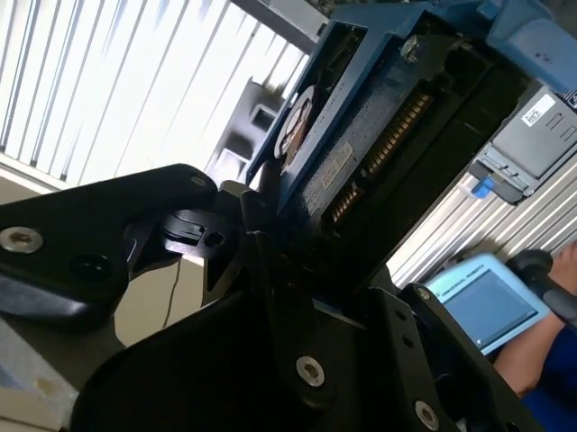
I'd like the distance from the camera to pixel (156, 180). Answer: ~9.4 centimetres
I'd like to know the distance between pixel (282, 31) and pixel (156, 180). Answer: ~36.7 centimetres
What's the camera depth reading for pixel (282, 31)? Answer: ~39.9 centimetres
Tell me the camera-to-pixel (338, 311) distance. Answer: ~10.6 centimetres
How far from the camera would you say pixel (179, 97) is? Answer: ~44.9 centimetres
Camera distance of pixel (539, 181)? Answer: ~33.2 centimetres
